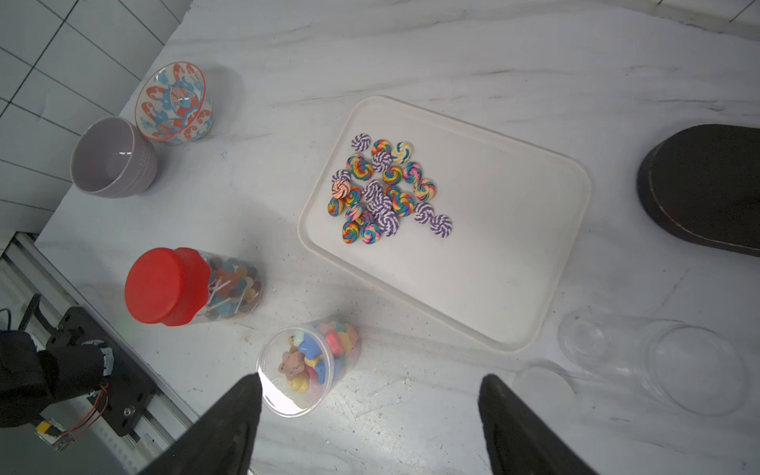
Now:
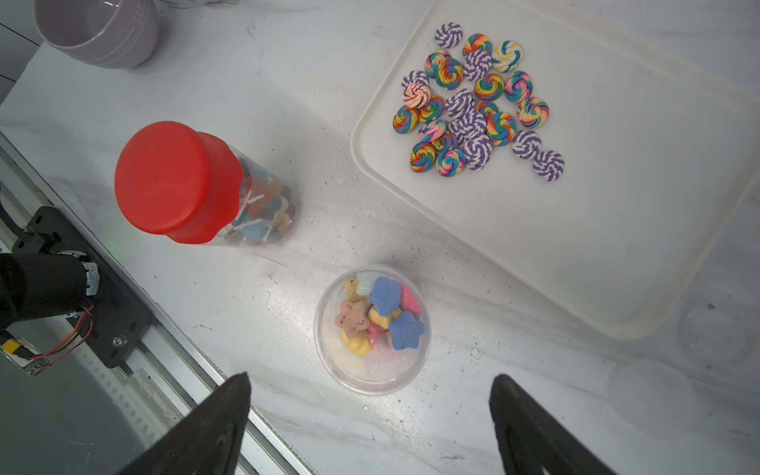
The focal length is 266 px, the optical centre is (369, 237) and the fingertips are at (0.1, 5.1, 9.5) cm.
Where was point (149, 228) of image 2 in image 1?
[146, 320]
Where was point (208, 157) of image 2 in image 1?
[184, 267]
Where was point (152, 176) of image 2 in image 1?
[148, 286]
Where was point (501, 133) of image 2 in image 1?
[403, 207]
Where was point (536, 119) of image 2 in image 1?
[426, 195]
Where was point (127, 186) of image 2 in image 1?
[132, 293]
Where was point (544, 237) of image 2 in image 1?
[445, 280]
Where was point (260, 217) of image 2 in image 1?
[229, 297]
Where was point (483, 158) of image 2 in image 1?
[393, 227]
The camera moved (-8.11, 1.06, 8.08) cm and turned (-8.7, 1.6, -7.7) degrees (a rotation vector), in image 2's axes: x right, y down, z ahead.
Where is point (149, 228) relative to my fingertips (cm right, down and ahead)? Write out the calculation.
Same point in image 1: (146, 320)
Lens distortion: small, but non-square pixels can throw off triangulation
Estimated depth ≈ 15.9 cm
Right of the camera = (x - centre x) · depth / focal length = (149 - 369) · 15.9 / 266 = -13.2 cm
Down from the camera = (y - centre y) · depth / focal length = (228 - 237) · 15.9 / 266 = -0.5 cm
Offset = (right, down, depth) - fingertips = (-13.2, -0.5, 15.9) - (0.1, 5.1, 9.5) = (-13.3, -5.6, 6.4) cm
Would closing now pinch that exact spot? no
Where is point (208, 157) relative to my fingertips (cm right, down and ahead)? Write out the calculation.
Same point in image 1: (184, 267)
Lens distortion: small, but non-square pixels can throw off triangulation
Estimated depth ≈ 16.1 cm
Right of the camera ≈ -9.7 cm
Down from the camera ≈ -4.5 cm
Offset = (right, down, depth) - fingertips = (-9.7, -4.5, 16.1) - (0.1, 5.1, 9.5) = (-9.8, -9.6, 6.6) cm
Would closing now pinch that exact spot? no
